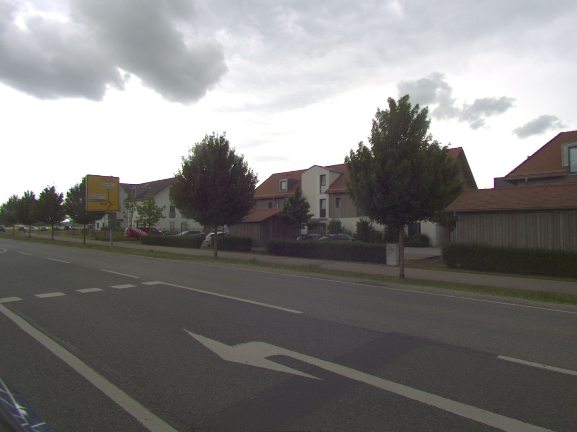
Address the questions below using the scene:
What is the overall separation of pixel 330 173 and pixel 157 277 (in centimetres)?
3430

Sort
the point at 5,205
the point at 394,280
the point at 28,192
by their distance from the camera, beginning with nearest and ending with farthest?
the point at 394,280 → the point at 28,192 → the point at 5,205

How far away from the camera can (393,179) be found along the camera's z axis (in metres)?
11.8

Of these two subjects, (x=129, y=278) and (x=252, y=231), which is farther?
(x=252, y=231)

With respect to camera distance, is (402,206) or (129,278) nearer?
(129,278)

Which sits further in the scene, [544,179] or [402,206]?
[544,179]

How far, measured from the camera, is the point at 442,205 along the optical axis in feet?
39.5

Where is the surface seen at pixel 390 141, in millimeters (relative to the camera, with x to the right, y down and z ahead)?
(3748, -2686, 13204)

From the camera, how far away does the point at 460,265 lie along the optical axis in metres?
17.5

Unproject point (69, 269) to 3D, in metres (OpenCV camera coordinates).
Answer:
(-7.52, 1.79, 12.47)

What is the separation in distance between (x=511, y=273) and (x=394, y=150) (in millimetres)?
8926

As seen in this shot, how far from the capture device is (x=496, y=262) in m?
16.3

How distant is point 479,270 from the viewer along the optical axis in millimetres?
16881

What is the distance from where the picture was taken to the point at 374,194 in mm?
12402

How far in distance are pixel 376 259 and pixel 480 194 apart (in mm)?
6723

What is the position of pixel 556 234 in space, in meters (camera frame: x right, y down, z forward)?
(11.81, 0.78, 15.63)

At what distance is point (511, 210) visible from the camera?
54.1ft

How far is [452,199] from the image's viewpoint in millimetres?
12755

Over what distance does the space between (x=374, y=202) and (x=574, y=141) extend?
24.1 m

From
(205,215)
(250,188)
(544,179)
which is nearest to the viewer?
(205,215)

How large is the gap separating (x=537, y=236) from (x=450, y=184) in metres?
7.42

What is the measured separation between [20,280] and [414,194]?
12.0m

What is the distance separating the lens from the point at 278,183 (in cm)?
4878
